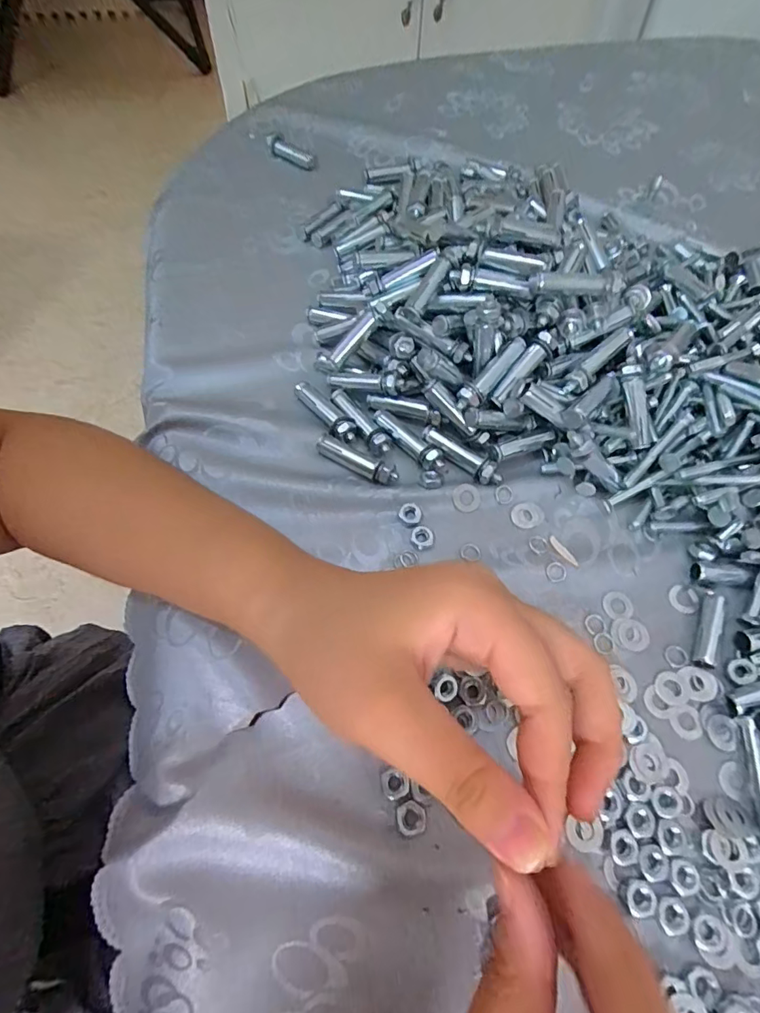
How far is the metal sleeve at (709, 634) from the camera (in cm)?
25.9
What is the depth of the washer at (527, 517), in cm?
29.4
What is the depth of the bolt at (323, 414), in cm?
31.6
